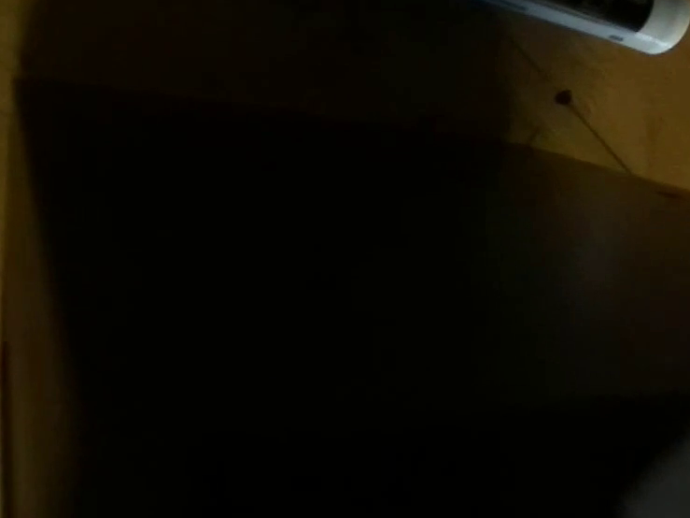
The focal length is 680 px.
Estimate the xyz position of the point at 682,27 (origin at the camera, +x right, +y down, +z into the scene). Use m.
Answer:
(0.093, -0.064, 0.192)

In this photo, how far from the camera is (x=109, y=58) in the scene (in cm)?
14.6

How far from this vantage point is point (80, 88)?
5.72 inches

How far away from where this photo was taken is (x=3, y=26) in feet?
0.44

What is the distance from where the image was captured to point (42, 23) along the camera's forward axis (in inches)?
5.44

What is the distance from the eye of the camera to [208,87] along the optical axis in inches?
6.21

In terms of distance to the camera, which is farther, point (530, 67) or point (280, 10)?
point (530, 67)

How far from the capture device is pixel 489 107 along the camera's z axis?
0.19m

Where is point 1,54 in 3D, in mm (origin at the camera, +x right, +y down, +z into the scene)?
(-70, -42, 137)

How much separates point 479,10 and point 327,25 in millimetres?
45

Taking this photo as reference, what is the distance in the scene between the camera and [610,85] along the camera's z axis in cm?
21.1

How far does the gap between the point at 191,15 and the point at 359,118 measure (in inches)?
1.94

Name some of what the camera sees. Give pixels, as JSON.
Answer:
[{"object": "black box", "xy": [592, 264]}]

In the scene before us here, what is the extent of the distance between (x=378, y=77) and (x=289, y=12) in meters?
0.03

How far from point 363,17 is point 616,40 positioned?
75mm

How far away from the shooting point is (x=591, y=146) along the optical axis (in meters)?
0.22

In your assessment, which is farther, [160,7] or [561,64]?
[561,64]

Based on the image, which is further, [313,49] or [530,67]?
[530,67]
